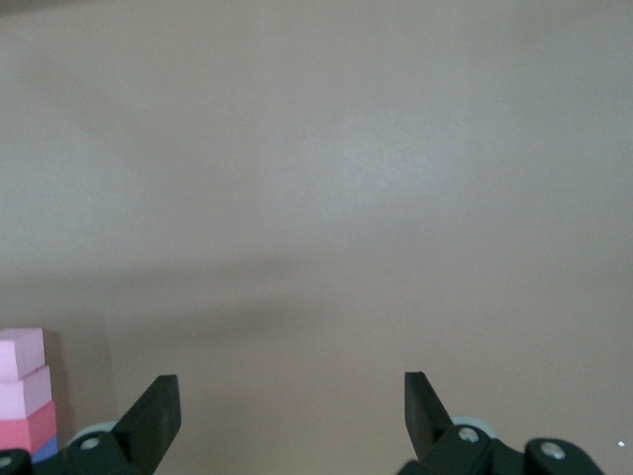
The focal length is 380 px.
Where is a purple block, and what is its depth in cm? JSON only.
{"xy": [21, 343], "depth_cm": 59.9}
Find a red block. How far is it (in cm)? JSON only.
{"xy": [30, 434], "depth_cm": 59.8}
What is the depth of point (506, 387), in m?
0.648
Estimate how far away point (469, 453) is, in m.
0.097
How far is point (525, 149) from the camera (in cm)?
60.7
